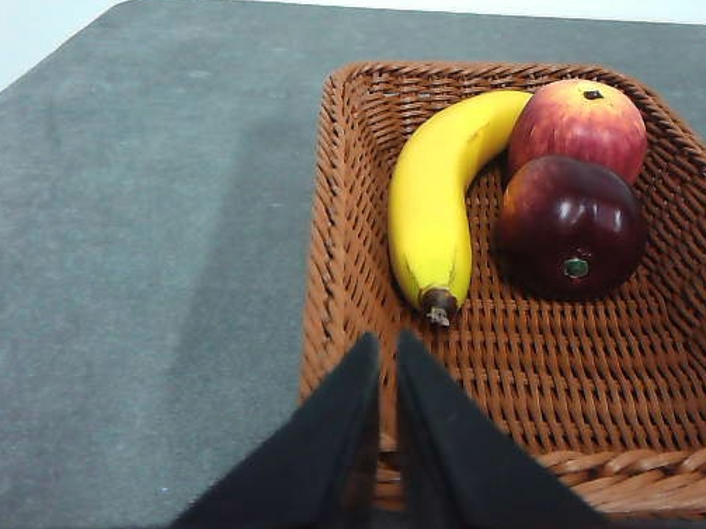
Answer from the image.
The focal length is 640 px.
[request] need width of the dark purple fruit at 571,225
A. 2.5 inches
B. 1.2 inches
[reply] A
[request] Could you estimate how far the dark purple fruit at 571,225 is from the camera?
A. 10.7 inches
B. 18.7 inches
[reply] A
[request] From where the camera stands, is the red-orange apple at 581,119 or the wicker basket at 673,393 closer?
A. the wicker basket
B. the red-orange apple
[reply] A
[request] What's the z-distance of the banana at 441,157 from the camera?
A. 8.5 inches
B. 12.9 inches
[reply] B
